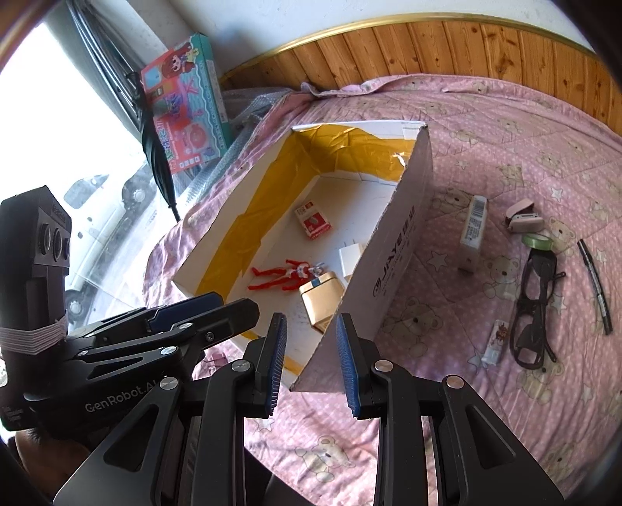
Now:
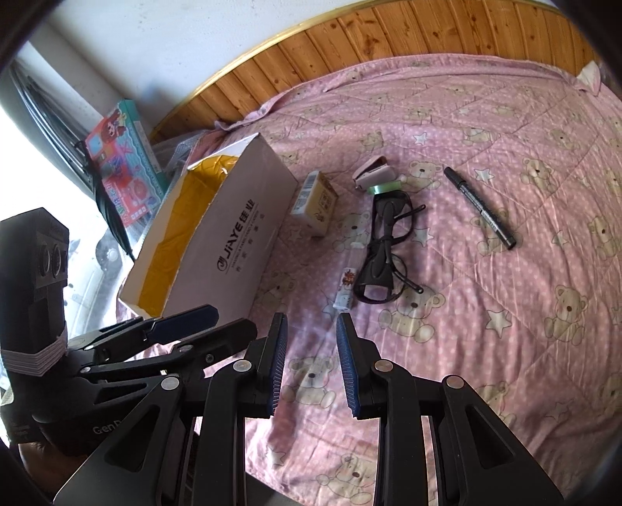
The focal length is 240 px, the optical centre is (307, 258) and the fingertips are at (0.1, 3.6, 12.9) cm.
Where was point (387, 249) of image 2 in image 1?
[542, 314]
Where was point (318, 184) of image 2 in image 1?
[485, 213]
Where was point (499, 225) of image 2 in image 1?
[607, 311]
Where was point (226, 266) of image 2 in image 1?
[379, 290]
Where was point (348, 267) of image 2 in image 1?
[501, 320]
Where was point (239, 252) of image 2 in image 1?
[391, 271]
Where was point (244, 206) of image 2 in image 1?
[408, 213]
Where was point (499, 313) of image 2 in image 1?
[589, 387]
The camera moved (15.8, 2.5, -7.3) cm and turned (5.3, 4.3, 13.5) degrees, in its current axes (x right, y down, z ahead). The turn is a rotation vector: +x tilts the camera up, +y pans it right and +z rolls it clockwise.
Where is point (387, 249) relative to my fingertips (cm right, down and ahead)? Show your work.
Match in image 1: (542, 314)
Lens distortion: too large to triangulate
Depth: about 23.9 cm
Right of the camera: about 8.2 cm
Down from the camera: about -0.9 cm
From the fingertips = (right, down, depth) - fingertips = (8.2, -0.9, 23.9) - (0.1, 3.6, 12.9) = (8.1, -4.5, 11.0) cm
Would closing now pinch that exact spot? no
